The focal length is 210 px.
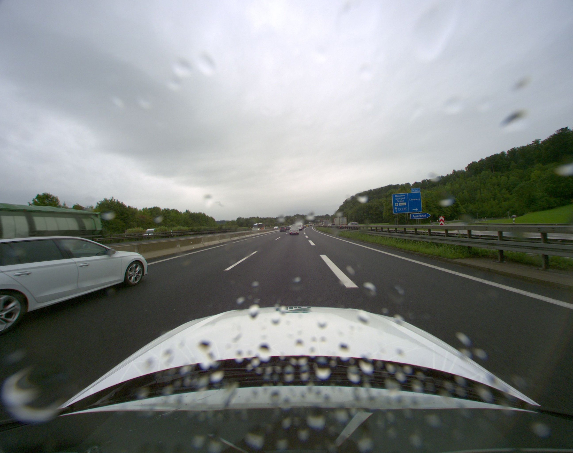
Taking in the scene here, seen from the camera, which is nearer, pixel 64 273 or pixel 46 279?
pixel 46 279

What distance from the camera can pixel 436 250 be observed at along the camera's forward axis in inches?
393

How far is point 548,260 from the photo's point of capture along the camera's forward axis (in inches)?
268

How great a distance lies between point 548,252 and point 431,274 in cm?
290

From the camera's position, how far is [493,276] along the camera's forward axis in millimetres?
6094

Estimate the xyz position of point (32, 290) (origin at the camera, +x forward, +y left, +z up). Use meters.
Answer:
(3.56, 4.29, -1.06)

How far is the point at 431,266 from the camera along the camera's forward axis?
25.3 feet

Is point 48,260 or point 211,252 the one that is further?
point 211,252

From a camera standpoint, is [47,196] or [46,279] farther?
[47,196]

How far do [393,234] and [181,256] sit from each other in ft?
44.9

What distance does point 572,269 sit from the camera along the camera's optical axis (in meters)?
5.92

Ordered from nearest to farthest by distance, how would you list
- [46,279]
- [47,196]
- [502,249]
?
[46,279], [502,249], [47,196]

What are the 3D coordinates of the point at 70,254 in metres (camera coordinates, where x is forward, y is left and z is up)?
(4.24, 4.35, -0.58)

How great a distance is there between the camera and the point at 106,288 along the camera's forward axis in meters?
4.95

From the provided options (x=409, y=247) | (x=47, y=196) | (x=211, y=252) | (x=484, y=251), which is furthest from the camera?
(x=47, y=196)

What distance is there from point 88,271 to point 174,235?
133 feet

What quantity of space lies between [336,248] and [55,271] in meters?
12.8

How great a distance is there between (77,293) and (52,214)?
14.9 meters

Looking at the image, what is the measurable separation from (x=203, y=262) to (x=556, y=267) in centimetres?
1203

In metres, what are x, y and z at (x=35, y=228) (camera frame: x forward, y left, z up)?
(13.11, 15.59, -0.19)

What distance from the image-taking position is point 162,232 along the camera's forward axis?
3685cm

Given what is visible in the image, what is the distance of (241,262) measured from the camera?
9.47m

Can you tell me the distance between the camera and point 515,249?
6.70m
